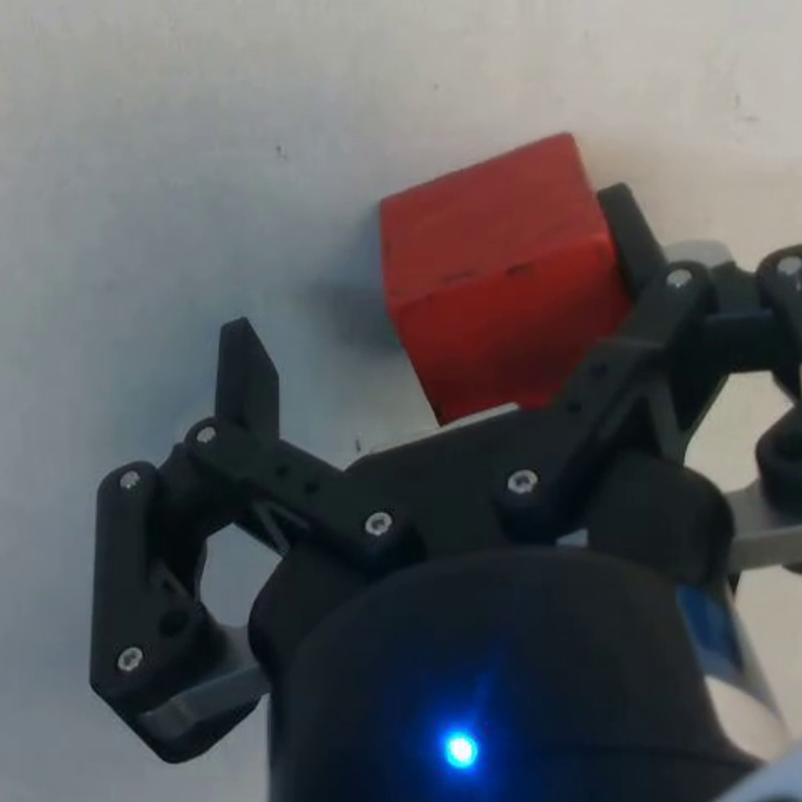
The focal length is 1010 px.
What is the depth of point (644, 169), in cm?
25.0
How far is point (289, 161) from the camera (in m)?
0.252
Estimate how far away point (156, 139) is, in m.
0.250
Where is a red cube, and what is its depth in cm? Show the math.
Location: (502, 273)
Opposite edges: (392, 326), (613, 244)
Span in pixels = √((613 - 392)² + (326 - 244)²) = 236 px
True span ≈ 4.8 cm
Distance from the camera = focal length · true span / span in pixels = 1010 · 4.8 / 236 = 20.5 cm
